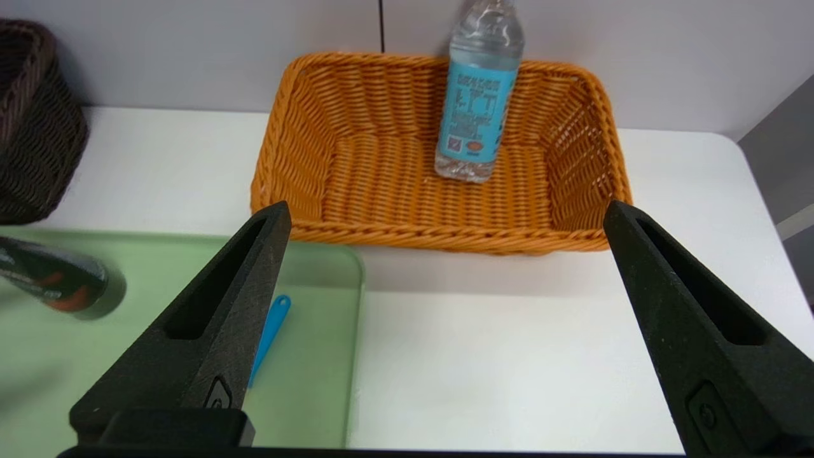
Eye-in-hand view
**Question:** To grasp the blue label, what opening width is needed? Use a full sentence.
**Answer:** Side to side, the width of the blue label is about 51 mm.

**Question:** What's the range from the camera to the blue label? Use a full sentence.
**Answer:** Measured from the camera, the blue label is 329 mm away.

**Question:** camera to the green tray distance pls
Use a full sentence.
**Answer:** Seen from the camera, the green tray lies at a depth of 342 mm.

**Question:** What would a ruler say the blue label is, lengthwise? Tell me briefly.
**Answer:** At its longest, the blue label measures roughly 79 mm.

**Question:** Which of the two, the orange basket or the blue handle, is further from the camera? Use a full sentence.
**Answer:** Out of the orange basket and the blue handle, the one further from the camera is the orange basket.

